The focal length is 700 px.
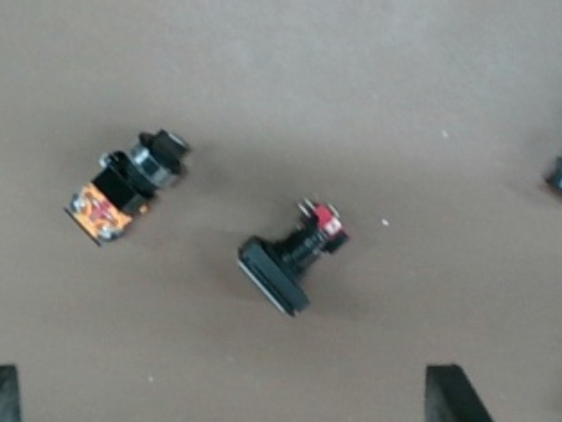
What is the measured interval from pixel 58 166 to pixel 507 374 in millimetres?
315

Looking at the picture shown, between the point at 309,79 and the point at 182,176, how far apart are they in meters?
0.101

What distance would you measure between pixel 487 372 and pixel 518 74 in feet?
0.620

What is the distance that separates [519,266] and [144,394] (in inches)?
10.00

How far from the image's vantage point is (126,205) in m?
0.417

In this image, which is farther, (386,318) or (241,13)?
(386,318)

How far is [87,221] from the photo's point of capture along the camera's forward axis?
42.1 centimetres

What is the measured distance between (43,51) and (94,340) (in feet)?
0.621

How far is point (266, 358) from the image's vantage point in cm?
45.8

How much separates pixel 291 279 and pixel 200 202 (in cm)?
7.7

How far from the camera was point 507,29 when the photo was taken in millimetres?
418

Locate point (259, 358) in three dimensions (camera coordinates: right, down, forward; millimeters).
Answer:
(-14, 93, 458)

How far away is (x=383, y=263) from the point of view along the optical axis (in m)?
0.445

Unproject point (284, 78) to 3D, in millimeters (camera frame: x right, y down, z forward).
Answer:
(2, -83, 427)

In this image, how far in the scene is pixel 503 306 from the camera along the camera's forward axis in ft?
1.468

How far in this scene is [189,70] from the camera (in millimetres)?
428

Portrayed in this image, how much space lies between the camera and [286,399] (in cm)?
46.2

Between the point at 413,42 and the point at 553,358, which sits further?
the point at 553,358

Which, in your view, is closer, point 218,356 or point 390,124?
point 390,124

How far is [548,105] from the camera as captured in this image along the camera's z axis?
42.5 cm

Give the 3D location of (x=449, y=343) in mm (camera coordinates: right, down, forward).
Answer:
(107, 83, 453)
